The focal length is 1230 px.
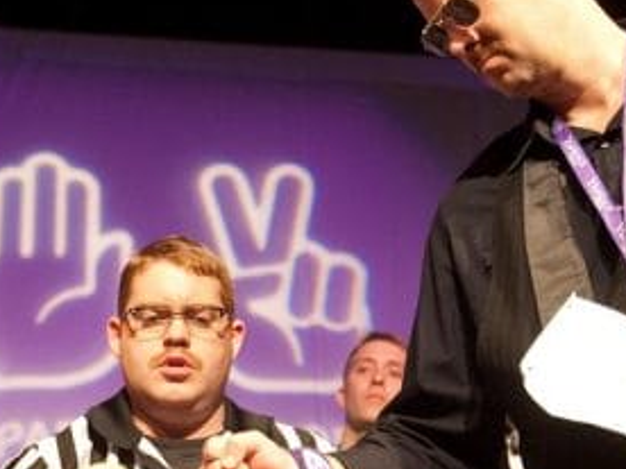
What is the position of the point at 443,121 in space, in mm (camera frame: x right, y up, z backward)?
(645, 565, -6187)

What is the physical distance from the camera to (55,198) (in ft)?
18.6

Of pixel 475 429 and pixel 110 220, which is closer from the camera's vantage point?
pixel 475 429

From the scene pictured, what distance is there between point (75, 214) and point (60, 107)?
551 millimetres

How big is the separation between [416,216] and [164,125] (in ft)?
4.23

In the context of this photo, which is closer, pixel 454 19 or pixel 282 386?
pixel 454 19

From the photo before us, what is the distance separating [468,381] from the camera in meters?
2.03

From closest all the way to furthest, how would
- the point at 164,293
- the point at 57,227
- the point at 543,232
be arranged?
the point at 543,232, the point at 164,293, the point at 57,227

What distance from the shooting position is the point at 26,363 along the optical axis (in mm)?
5429

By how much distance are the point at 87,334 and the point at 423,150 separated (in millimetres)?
1881

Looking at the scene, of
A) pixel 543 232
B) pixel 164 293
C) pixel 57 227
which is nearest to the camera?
pixel 543 232

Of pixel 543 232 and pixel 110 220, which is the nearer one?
pixel 543 232

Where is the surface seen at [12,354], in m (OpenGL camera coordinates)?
(-1.34, -0.54, -5.42)

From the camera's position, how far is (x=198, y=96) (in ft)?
19.5

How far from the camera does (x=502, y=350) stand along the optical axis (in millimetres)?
1867

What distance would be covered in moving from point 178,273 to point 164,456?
44cm

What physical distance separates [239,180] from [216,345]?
9.71 feet

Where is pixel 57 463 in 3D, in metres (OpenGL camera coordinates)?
(-0.59, -0.53, -2.83)

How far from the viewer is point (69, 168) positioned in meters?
5.72

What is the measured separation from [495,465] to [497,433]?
0.07 meters

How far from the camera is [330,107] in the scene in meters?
6.08

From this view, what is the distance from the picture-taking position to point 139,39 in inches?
235

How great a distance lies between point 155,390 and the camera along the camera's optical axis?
288cm
